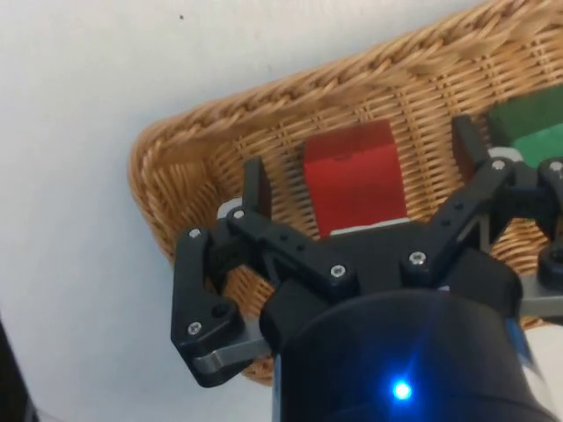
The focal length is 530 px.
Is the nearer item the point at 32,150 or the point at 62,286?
the point at 32,150

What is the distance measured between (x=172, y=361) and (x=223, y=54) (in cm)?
25.7

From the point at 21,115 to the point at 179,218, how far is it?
4.99 inches

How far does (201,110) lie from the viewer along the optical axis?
270mm

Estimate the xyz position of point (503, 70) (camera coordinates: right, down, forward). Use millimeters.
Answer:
(122, -83, 299)

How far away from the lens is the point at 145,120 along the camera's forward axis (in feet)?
1.11

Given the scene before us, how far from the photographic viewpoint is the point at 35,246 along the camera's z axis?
1.289 ft

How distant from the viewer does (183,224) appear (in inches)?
12.41

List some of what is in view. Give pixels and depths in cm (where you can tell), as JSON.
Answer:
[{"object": "green block", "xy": [532, 131], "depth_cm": 26.6}, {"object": "red block", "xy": [355, 180]}]

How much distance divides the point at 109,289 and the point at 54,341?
78 millimetres

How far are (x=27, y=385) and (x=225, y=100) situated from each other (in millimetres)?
347

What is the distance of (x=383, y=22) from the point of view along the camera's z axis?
30.2 centimetres

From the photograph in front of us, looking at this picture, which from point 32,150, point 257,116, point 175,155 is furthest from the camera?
point 32,150

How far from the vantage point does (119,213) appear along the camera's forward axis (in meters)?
0.37

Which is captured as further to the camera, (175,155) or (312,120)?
(312,120)

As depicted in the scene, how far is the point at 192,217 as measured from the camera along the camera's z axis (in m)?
0.32

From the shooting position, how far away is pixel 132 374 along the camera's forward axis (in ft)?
1.49

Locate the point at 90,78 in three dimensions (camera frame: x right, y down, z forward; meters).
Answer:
(-0.117, -0.086, 0.327)
